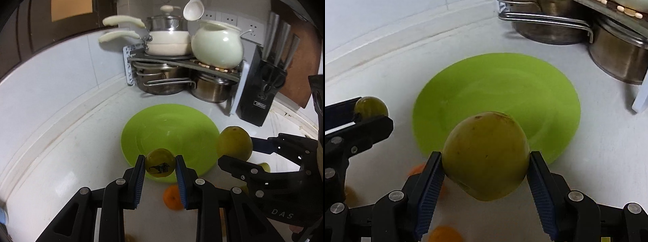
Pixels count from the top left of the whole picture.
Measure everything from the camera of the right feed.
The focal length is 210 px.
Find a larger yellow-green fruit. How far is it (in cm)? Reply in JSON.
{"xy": [486, 155], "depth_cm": 9.8}
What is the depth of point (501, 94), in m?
0.299
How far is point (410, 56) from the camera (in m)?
0.421
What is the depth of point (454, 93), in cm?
30.9
